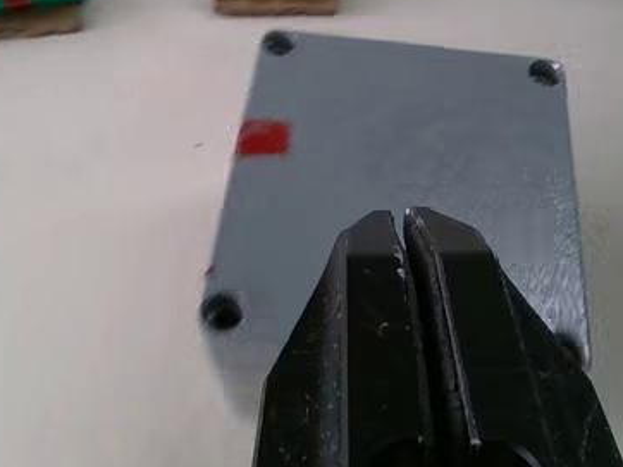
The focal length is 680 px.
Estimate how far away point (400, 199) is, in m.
0.137
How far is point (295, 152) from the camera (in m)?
0.143
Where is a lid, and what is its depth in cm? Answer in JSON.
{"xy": [401, 145], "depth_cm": 14.4}
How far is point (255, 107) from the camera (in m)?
0.149
